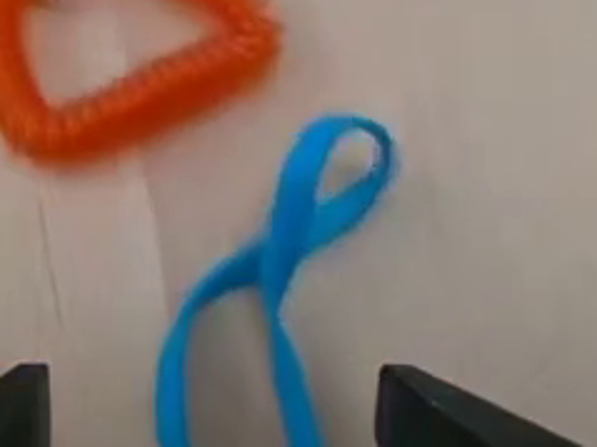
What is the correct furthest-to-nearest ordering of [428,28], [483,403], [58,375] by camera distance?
[428,28] > [58,375] > [483,403]

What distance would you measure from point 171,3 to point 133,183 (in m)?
0.033

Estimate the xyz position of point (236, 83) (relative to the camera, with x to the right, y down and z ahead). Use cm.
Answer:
(-1.1, -2.4, 13.8)

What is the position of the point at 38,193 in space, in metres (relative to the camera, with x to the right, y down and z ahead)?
(-0.043, -0.005, 0.130)

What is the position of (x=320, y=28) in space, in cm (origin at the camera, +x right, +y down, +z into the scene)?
(0.3, -3.4, 14.5)

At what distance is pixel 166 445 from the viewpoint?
12.4cm

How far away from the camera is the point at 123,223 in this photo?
132mm

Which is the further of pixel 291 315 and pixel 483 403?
pixel 291 315

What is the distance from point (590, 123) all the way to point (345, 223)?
1.84 inches

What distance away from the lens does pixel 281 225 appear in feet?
0.440

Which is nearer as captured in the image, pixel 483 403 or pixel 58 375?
pixel 483 403

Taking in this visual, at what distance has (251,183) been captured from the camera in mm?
137

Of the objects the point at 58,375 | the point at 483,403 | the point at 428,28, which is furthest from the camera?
the point at 428,28

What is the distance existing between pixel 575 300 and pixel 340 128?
48mm

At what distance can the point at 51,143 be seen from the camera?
0.128 m

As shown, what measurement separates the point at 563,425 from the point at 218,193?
67 mm

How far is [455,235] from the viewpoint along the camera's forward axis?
0.142 meters

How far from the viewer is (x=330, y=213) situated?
0.137 meters

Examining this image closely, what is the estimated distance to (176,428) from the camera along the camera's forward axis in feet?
0.407

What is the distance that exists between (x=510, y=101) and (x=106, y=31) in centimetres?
7.0

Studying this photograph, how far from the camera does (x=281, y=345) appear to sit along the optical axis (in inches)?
5.14
